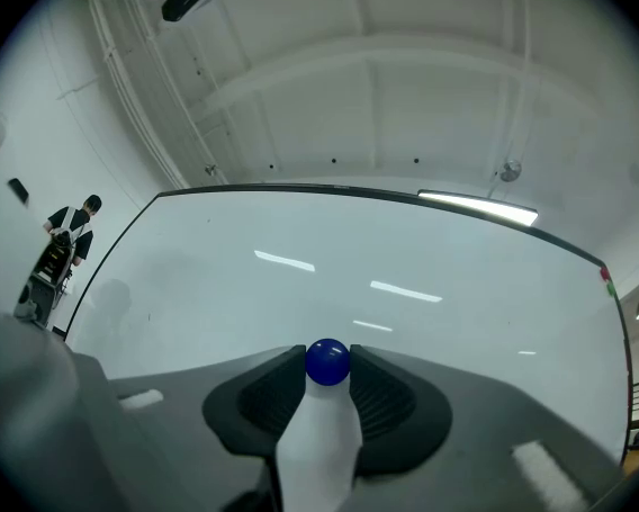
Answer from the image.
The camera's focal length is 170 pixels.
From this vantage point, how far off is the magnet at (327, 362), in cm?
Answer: 8.9
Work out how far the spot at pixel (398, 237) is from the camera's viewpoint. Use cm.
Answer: 17.2
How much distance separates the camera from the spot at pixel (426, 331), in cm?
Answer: 11.3
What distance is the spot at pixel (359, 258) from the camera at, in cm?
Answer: 16.5
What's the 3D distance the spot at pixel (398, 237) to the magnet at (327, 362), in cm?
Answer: 14.2
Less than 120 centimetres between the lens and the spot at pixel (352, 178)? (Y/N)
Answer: N.
